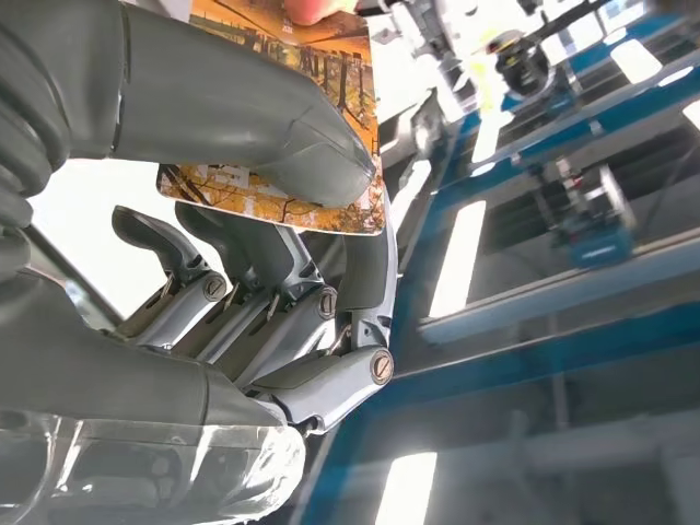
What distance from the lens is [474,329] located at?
268.5 cm

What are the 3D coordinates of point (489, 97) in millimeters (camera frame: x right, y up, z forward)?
(602, 711, 2085)

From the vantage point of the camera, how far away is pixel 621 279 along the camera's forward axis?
2.31 m

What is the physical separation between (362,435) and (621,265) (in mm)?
1554

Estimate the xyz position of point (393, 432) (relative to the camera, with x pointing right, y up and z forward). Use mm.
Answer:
(224, -880, 2523)

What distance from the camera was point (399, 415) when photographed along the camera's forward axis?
101.66 inches

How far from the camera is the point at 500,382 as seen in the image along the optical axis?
8.000ft

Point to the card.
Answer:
(323, 78)

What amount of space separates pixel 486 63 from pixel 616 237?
36.78 inches

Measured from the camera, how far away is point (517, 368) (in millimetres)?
2377

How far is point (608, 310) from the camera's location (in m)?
2.27

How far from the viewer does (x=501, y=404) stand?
2324 mm

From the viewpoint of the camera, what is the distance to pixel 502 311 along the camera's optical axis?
2561 mm
